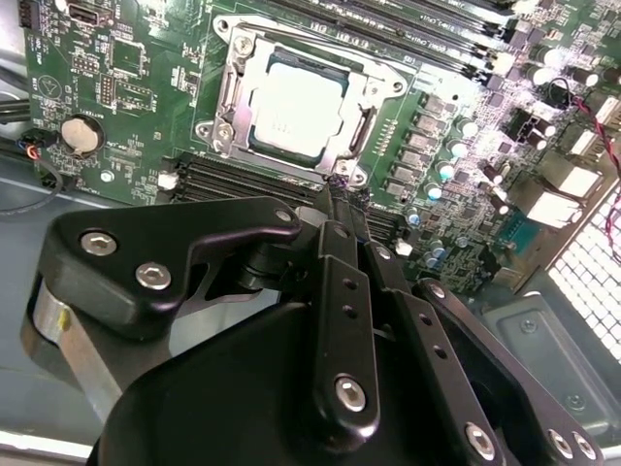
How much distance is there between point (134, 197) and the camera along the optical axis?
24.2 cm

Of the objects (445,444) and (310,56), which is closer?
(445,444)

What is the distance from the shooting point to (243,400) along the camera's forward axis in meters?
0.062

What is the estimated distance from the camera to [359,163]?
22.6cm

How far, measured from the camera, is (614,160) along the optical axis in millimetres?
176

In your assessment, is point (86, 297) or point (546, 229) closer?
point (86, 297)

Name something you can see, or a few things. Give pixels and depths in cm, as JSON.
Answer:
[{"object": "thin silvery metal cpu cover", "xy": [361, 108], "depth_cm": 20.5}]

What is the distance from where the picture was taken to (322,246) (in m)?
0.107

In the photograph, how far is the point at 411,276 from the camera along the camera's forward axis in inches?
10.67

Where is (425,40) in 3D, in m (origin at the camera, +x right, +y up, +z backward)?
(0.058, 0.094, -0.189)

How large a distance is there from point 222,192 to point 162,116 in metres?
0.055

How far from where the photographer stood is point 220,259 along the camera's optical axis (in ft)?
0.318

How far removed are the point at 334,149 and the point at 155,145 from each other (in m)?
0.103

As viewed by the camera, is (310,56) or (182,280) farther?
(310,56)

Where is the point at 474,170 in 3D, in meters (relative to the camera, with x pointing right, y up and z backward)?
(0.098, 0.036, -0.227)

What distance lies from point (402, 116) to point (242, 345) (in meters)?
0.175

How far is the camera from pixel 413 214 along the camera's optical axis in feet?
0.777

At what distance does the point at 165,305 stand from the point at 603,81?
236 mm
